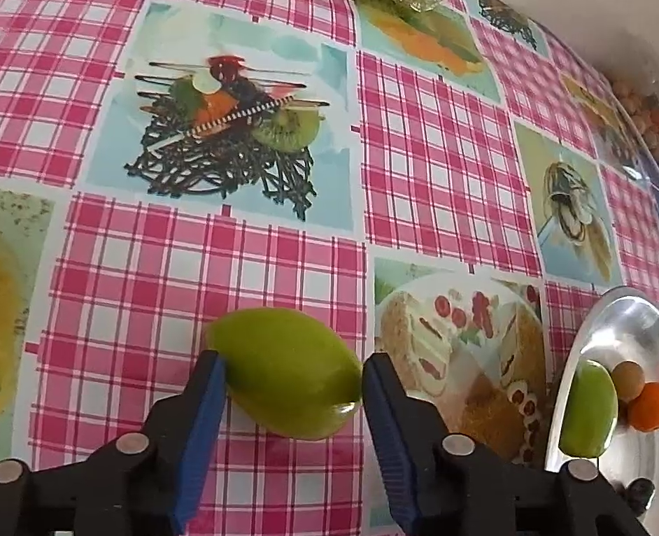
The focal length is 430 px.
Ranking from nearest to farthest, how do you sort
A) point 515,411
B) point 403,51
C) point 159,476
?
point 159,476
point 515,411
point 403,51

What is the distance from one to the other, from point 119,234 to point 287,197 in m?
0.07

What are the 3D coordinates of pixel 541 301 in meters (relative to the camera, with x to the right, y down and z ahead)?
(0.124, 0.020, 0.228)

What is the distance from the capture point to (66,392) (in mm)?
119

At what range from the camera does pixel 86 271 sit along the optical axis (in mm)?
134

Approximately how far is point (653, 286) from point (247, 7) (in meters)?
0.40

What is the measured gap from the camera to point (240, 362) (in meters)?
0.12

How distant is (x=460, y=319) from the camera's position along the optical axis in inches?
7.76

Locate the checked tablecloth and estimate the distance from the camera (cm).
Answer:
(210, 261), 15.5 cm

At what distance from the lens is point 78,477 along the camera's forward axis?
67 millimetres

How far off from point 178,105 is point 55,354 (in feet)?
0.38

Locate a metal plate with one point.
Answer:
[658, 317]

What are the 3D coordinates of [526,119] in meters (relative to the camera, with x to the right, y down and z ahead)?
(0.150, -0.109, 0.285)

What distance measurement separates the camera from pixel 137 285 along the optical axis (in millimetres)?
141

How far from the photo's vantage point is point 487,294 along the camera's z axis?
0.686ft

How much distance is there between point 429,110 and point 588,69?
1.100 ft

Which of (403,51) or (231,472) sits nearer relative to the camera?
(231,472)

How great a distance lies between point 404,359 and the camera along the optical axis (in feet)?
0.58

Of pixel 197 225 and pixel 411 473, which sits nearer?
pixel 411 473
